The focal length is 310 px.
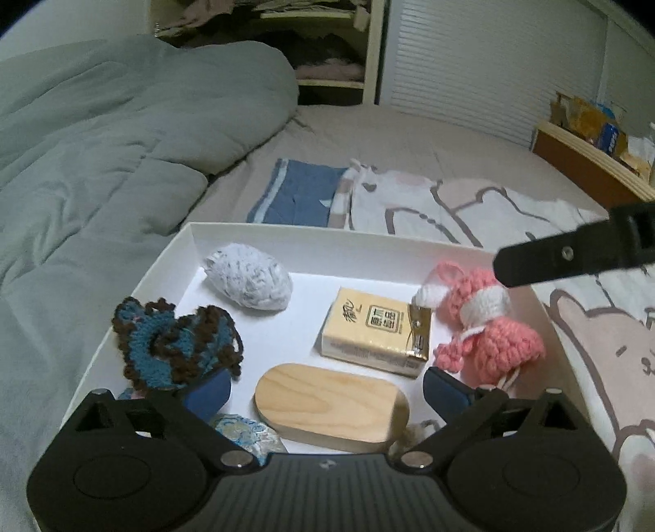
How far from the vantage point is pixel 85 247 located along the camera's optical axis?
7.63 inches

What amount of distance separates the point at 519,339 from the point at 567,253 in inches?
4.32

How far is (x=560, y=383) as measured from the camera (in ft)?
0.540

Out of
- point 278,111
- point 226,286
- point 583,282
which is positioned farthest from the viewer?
point 278,111

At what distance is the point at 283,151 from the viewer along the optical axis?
1.764 feet

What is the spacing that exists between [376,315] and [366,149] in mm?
477

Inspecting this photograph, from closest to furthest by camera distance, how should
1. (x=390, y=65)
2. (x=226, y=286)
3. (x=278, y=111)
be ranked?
(x=226, y=286)
(x=278, y=111)
(x=390, y=65)

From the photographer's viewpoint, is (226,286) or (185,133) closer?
(226,286)

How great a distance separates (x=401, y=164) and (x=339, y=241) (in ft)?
1.160

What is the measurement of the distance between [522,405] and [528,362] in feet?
0.468

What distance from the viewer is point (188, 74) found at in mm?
517

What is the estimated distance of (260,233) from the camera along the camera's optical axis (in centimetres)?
25.8

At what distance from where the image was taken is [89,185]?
0.208 metres

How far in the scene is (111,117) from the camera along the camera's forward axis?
11.24 inches

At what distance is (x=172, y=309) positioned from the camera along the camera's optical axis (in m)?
0.165

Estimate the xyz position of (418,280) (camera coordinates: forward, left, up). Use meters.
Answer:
(0.273, -0.083, 0.018)

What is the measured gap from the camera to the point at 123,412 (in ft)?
0.242

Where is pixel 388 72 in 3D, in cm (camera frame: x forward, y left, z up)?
(80.2, -20.0, 75.7)

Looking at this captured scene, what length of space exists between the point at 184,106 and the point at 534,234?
2.002ft

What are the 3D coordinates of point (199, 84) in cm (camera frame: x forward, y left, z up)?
(51.0, 28.6, 47.7)

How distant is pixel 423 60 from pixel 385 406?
107.6 cm

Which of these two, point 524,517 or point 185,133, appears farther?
point 185,133

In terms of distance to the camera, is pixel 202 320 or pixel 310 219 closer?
pixel 202 320
